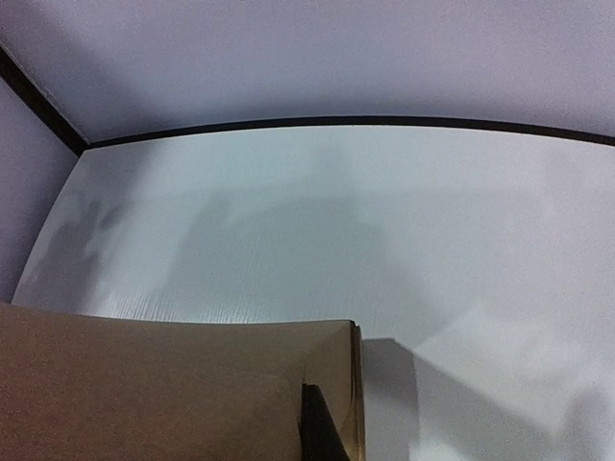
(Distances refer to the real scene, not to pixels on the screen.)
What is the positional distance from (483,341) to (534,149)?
0.250 m

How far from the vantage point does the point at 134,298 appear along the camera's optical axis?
36.8cm

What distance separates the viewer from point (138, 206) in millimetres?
447

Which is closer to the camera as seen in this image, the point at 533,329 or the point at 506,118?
the point at 533,329

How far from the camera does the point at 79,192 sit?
20.51 inches

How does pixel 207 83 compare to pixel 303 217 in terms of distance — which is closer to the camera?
pixel 303 217

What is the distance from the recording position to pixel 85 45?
392 millimetres

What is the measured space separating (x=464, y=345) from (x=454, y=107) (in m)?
0.303

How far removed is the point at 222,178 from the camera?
42.7 cm

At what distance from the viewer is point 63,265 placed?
0.437 metres

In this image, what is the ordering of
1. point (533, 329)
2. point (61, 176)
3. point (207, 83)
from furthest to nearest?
point (61, 176), point (207, 83), point (533, 329)

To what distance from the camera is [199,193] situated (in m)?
0.424

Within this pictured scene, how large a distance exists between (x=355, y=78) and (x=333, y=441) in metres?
0.412

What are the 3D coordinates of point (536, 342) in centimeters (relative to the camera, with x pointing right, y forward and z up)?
(21.7, 23.4, -10.1)

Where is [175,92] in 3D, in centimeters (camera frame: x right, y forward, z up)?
(-19.8, 46.8, 22.1)

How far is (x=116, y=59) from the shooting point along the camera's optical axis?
16.34 inches

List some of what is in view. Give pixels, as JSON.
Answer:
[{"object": "cardboard", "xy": [174, 385]}]

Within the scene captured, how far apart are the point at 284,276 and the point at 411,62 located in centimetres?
29.3
